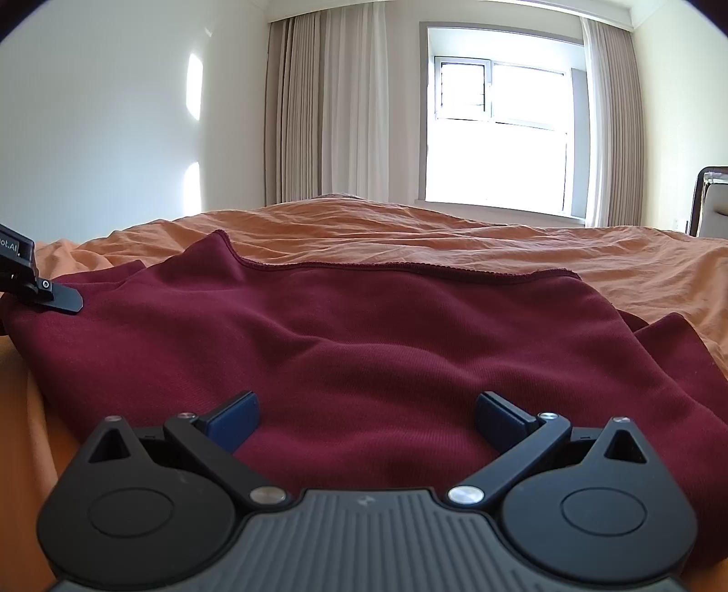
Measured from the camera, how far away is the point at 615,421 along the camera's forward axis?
0.075 meters

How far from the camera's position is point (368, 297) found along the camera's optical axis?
26.2 cm

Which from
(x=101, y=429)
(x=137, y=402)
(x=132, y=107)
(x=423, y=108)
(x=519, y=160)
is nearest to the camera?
(x=101, y=429)

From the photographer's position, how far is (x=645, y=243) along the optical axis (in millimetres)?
553

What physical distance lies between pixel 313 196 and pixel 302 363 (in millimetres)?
2844

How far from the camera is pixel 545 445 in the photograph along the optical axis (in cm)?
7.3

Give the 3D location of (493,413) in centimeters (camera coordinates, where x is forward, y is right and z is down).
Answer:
(11.3, 4.6, 3.6)

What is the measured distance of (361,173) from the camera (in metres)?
2.612

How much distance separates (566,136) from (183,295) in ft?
11.872

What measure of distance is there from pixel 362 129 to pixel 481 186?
126.8cm

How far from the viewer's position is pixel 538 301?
241 mm

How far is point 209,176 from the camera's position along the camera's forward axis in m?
2.111

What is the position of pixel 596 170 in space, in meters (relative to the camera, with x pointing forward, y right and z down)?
(2.012, 1.804, -1.143)

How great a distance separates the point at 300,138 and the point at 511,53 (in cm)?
220.4

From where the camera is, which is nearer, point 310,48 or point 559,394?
point 559,394

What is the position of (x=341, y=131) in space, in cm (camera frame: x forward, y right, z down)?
(252.6, -21.8, -154.0)

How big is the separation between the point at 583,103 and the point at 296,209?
10.529 ft

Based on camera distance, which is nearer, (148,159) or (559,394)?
(559,394)

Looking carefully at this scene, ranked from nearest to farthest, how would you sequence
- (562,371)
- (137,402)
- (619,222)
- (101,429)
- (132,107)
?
1. (101,429)
2. (137,402)
3. (562,371)
4. (132,107)
5. (619,222)

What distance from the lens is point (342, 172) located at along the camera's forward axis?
2654 millimetres

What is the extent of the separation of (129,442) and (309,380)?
10.1 centimetres

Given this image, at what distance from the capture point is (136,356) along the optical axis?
0.149 metres

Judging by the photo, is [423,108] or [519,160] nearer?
[423,108]
